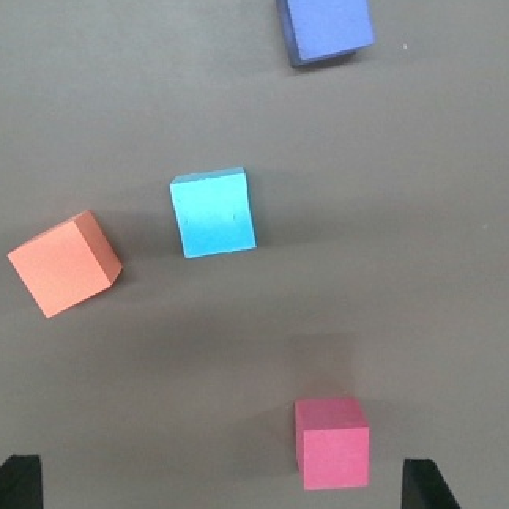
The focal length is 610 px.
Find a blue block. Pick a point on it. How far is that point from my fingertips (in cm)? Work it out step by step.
Where the fingertips would meet: pixel (225, 472), depth ≈ 16.4 cm
Blue block: pixel (213, 213), depth ≈ 48.1 cm
Ahead = object depth − fingertip depth = 48.1 − 16.4 = 31.7 cm
Right of the fingertips ≈ -2.9 cm
Down from the fingertips ≈ -8.4 cm
Total distance = √(ahead² + right² + down²) = √(31.7² + (-2.9)² + (-8.4)²) = 32.9 cm
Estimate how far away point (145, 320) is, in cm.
55.9
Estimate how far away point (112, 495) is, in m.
0.595
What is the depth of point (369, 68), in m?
0.526
